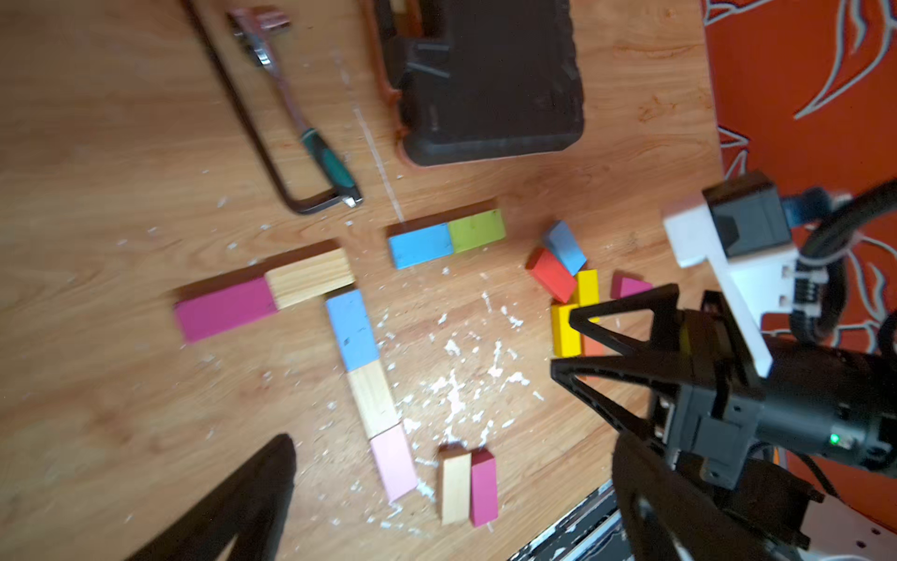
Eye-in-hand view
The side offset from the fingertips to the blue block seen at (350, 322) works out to 0.086 meters to the left.
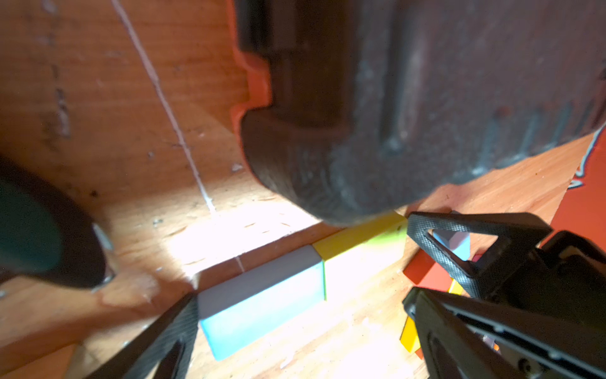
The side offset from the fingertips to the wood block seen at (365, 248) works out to 0.032 meters to the right.
